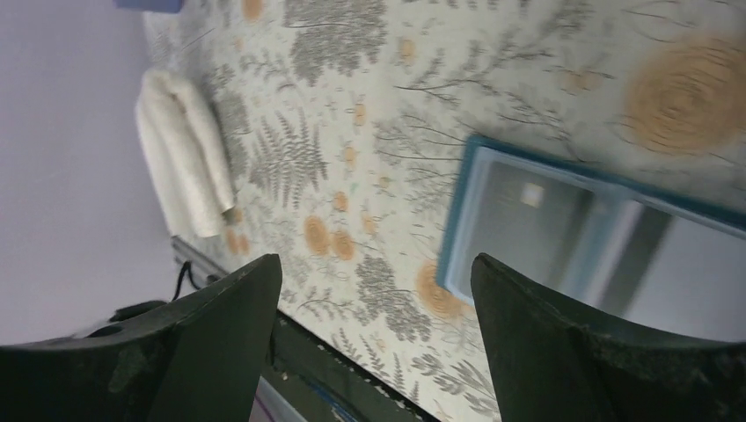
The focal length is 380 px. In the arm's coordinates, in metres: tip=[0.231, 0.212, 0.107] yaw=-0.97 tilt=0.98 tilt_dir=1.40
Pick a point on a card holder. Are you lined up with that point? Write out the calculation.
Card holder: at (598, 246)
Spot straight below the gripper: (496, 218)
Gap right in the image: about 0.051 m
Gap up in the image: about -0.005 m
Image right, in the arm's axes = (cos(yaw), sin(yaw)) = (cos(-0.97), sin(-0.97)) = (0.565, -0.825)
Image up, in the arm's axes = (-sin(yaw), cos(yaw)) = (0.825, 0.565)
Move = gap right * image right + gap up * image up = 0.051 * (0.565, -0.825) + (-0.005) * (0.825, 0.565) = (0.025, -0.045) m
New position = tip + move = (0.231, 0.212) + (0.025, -0.045) = (0.256, 0.167) m
Distance to move = sqrt(0.025^2 + (-0.045)^2) = 0.051 m
Lined up (within 0.02 m)? 0.051 >= 0.02, so no
